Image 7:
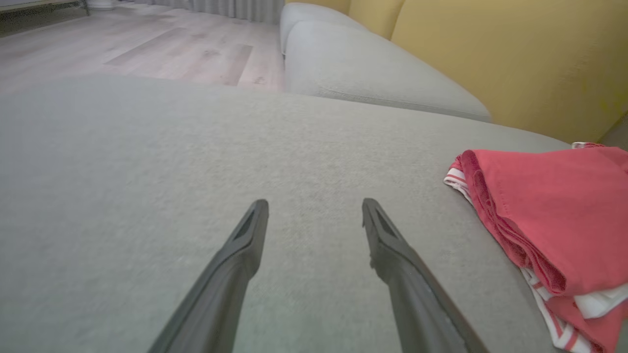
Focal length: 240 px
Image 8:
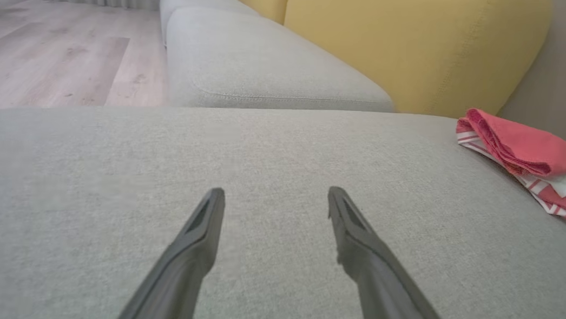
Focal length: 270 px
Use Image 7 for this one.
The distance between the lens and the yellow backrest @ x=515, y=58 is 0.661 m.
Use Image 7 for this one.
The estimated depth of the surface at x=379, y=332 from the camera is 0.138 m.
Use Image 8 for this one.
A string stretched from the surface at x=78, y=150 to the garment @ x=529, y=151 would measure 0.515 m.
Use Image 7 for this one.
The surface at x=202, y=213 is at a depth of 0.170 m.
